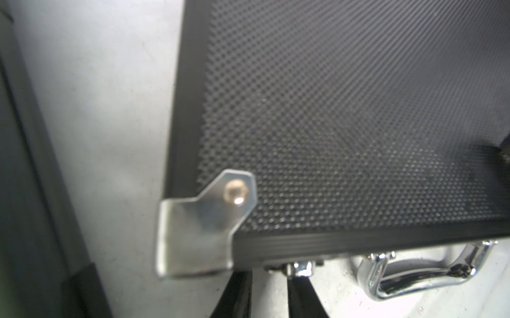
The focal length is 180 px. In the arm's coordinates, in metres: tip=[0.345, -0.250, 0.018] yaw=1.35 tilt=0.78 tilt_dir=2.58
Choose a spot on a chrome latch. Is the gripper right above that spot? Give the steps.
Chrome latch: at (302, 268)
Spot straight below the gripper: (258, 259)
Error right in the image ≈ 0.010 m
Error up in the image ≈ 0.003 m
Image right, in the arm's axes = (cos(yaw), sin(yaw)) = (cos(1.35), sin(1.35)) = (0.219, 0.976)
Image up, in the arm's axes = (-sin(yaw), cos(yaw)) = (-0.976, 0.219)
Move = error right · image right + error up · image up = 0.010 · (0.219, 0.976) + 0.003 · (-0.976, 0.219) = (-0.001, 0.010) m
New position = tip + move = (0.345, -0.250) + (-0.001, 0.010) = (0.344, -0.240) m
Length of the move = √((-0.001)² + 0.010²) = 0.010 m
Lined up (within 0.02 m)? 0.010 < 0.02, so yes
